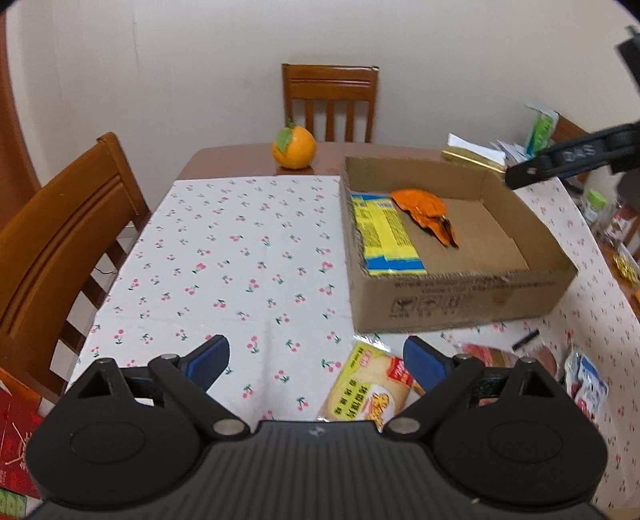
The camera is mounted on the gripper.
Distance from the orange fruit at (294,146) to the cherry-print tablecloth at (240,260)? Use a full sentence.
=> The estimated distance from the orange fruit to the cherry-print tablecloth is 24.9 centimetres.
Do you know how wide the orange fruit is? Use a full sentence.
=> Width-wise, the orange fruit comes in at 7.6 centimetres.
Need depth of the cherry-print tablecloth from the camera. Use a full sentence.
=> The distance from the camera to the cherry-print tablecloth is 34.5 centimetres.
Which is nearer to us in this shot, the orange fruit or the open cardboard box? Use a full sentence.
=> Of the open cardboard box and the orange fruit, the one nearer the lens is the open cardboard box.
